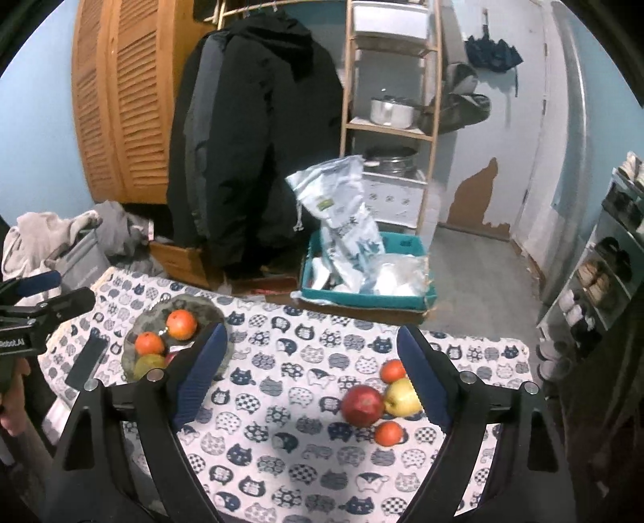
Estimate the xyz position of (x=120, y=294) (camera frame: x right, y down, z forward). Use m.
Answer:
(-0.520, 0.092, 0.526)

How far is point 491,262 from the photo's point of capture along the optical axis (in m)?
1.275

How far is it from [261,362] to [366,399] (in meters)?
0.192

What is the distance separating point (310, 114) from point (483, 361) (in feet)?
2.521

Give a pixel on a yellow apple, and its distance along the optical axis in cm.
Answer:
[400,398], 32.2 cm

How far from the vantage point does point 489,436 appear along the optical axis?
0.883 ft

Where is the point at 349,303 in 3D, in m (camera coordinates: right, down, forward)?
(0.094, 0.105, 0.601)

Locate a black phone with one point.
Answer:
(85,360)

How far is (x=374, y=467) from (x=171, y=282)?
1.972 ft

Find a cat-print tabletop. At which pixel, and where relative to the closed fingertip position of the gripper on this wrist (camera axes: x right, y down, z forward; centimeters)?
(281, 402), offset (-5.1, 19.8, 23.2)

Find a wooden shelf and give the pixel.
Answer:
(391,128)

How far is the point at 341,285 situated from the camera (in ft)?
2.174

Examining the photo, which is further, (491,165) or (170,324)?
(491,165)

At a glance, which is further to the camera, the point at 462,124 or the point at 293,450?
the point at 462,124

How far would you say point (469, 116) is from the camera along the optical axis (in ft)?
1.909

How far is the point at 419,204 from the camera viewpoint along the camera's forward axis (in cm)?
73.4

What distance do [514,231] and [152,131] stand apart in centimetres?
222.9

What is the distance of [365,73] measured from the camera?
0.780 metres

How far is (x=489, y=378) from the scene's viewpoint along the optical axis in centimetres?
36.5

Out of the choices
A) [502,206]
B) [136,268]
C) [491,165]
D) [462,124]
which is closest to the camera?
[462,124]

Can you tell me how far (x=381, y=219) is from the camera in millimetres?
801
